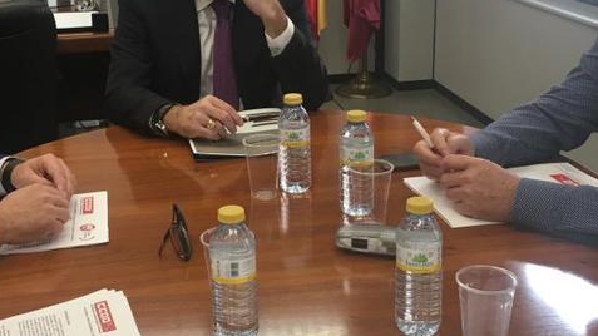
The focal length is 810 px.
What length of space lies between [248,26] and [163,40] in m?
0.24

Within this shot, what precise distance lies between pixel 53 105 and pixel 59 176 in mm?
956

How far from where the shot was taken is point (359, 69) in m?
4.84

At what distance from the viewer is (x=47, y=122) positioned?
94.5 inches

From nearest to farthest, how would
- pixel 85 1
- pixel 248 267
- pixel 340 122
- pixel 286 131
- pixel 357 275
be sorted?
pixel 248 267 < pixel 357 275 < pixel 286 131 < pixel 340 122 < pixel 85 1

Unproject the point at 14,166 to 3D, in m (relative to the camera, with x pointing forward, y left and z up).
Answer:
(1.56, 0.56, 0.00)

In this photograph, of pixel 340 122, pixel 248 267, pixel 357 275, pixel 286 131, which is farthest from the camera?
pixel 340 122

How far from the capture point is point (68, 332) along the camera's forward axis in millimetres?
1094

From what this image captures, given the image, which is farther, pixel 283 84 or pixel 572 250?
pixel 283 84

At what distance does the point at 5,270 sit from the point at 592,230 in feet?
3.07

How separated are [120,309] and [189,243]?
20cm

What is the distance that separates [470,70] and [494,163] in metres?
2.81

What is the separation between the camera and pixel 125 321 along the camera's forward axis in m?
1.12

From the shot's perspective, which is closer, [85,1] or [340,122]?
[340,122]

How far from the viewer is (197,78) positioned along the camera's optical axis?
7.30 ft

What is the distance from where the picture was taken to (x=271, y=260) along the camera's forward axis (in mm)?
1288

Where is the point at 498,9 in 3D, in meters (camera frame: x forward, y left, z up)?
(3.87, -0.95, 0.76)

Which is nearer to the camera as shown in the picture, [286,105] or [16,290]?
[16,290]

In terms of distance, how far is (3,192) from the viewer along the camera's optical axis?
1537mm

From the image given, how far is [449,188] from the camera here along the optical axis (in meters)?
1.47

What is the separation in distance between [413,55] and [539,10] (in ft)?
3.90

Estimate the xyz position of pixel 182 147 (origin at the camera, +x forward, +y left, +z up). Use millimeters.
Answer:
(1814, 263, 47)

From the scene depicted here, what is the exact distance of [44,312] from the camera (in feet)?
3.75
